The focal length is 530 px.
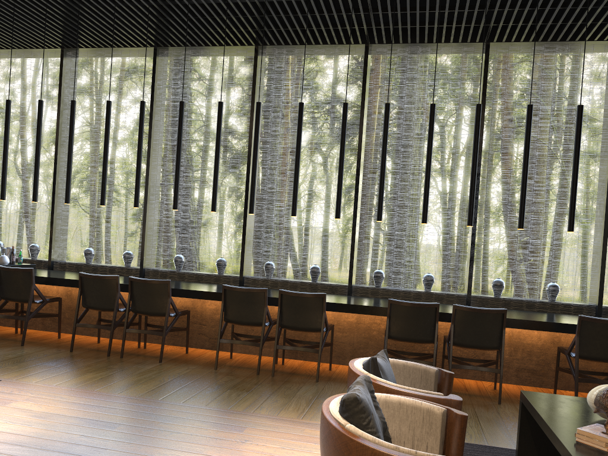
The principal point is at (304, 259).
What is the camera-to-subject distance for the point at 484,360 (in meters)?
5.02

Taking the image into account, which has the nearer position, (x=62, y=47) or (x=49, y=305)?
(x=49, y=305)

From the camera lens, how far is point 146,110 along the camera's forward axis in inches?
853

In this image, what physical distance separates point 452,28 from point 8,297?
596 cm

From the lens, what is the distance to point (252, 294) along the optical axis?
5081 millimetres

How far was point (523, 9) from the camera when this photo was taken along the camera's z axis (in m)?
5.68

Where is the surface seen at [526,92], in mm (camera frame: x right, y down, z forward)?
(2748, -2056, 6479)

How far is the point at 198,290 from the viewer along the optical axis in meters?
5.74

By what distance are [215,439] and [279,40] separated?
5533 mm

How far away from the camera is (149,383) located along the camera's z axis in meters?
4.46

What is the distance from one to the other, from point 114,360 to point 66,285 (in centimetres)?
139

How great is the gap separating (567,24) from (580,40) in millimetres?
533

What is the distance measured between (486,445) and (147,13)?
5954 mm

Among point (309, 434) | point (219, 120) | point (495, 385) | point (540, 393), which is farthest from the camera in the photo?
point (219, 120)

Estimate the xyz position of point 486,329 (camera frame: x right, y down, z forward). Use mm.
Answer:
(1620, 622, 4665)

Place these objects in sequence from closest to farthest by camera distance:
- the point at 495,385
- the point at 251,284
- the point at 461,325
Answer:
the point at 461,325
the point at 495,385
the point at 251,284

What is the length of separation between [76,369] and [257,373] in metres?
1.64

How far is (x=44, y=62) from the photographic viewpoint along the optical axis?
7897 mm

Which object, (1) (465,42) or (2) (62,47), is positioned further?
(2) (62,47)

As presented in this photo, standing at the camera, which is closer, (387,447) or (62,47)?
(387,447)

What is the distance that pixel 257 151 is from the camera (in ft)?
19.4

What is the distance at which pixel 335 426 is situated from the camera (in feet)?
6.24

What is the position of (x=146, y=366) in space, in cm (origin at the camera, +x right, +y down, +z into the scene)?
(-150, 103, 503)
